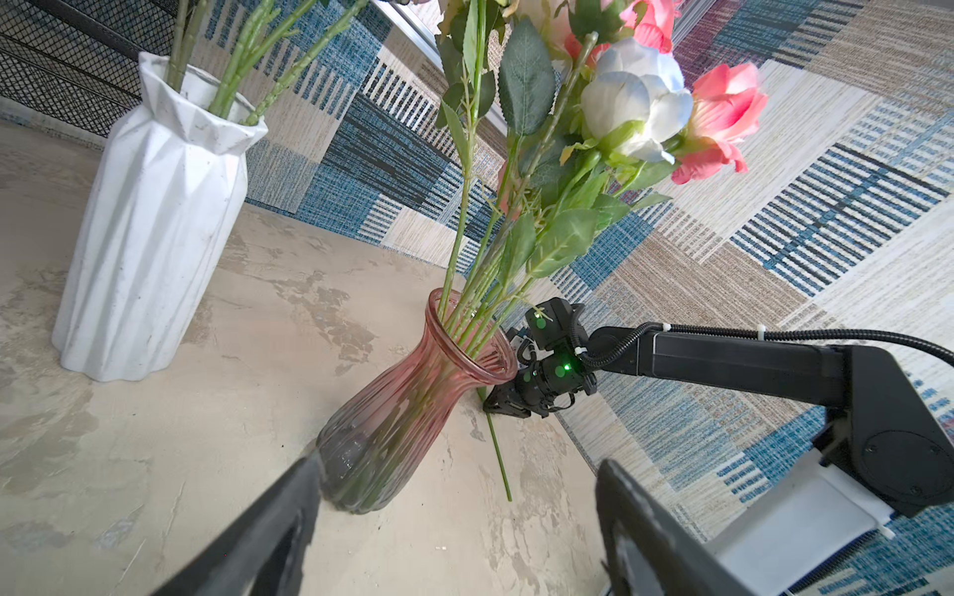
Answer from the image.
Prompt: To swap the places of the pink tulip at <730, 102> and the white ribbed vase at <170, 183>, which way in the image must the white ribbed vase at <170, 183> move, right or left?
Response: right

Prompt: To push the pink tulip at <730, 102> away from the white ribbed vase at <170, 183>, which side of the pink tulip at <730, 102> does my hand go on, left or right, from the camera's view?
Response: left

